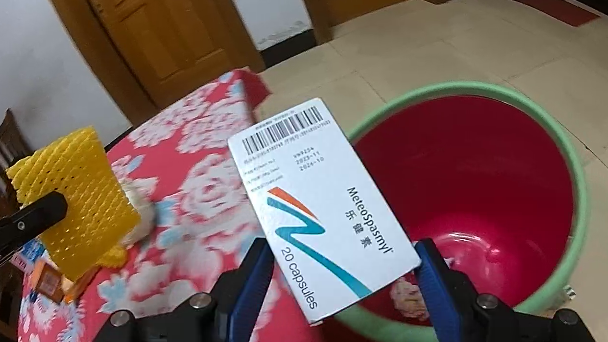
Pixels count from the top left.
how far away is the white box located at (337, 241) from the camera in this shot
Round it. 0.11 m
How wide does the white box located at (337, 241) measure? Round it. 0.05 m
